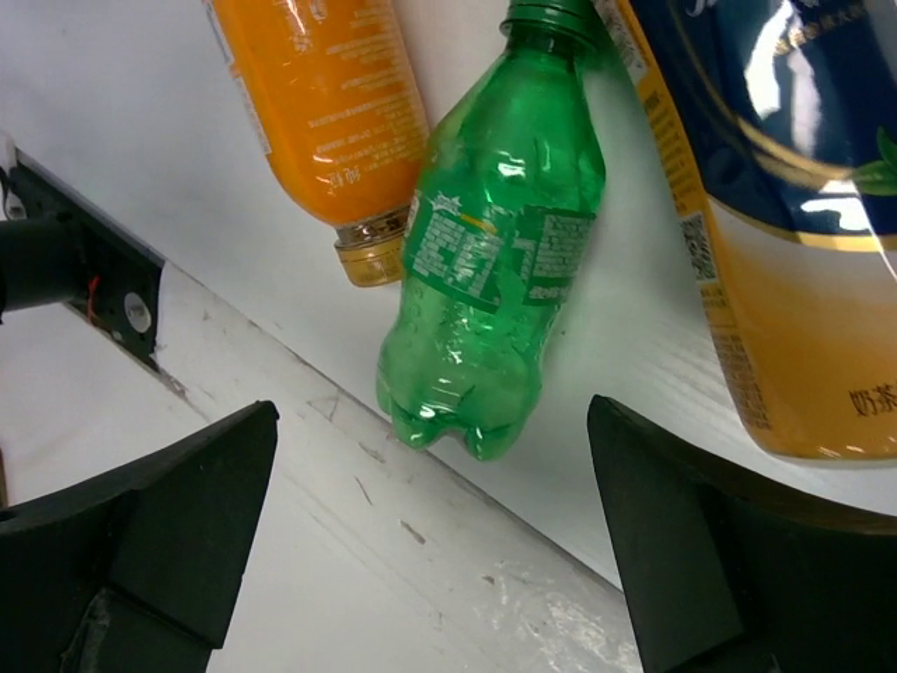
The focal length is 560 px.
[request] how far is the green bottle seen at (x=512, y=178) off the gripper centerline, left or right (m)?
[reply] 0.024 m right
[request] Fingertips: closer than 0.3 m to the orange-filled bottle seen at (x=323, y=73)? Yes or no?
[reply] Yes
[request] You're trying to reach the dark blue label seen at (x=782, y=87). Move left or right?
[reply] Right
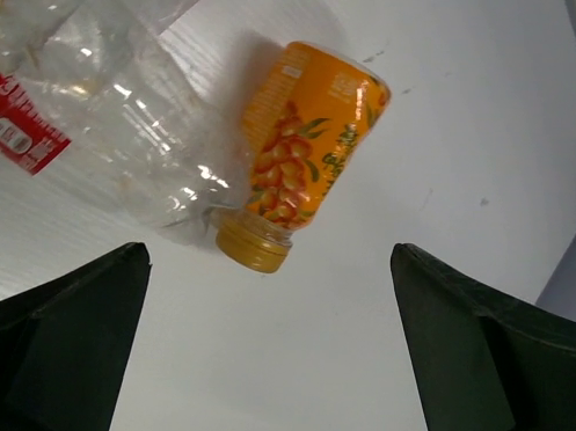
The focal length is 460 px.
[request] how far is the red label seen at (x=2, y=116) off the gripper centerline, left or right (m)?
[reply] 0.089 m left
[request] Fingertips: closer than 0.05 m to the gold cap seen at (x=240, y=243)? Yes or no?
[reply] No
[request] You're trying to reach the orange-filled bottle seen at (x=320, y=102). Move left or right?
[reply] Right
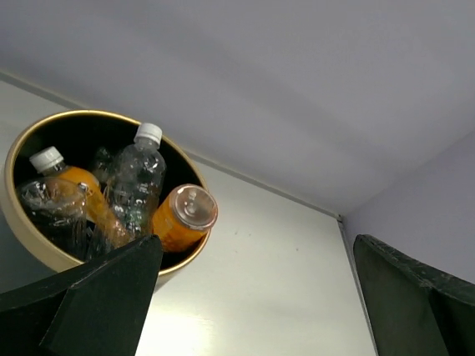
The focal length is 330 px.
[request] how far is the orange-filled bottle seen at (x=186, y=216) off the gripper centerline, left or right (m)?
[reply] 0.085 m left
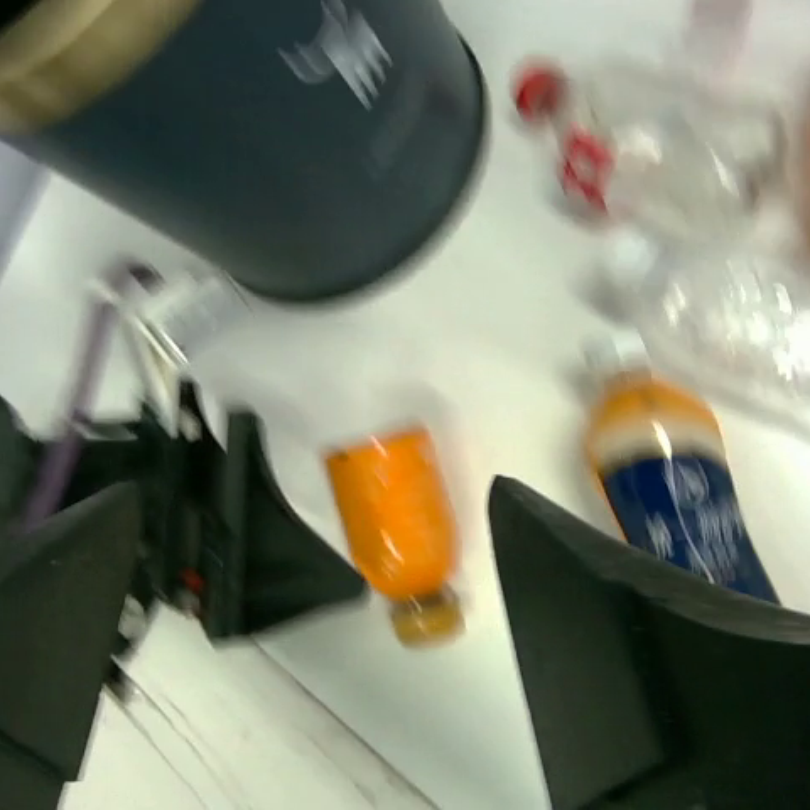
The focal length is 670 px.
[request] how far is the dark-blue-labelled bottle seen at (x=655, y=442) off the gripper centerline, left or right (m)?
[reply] 0.152 m right
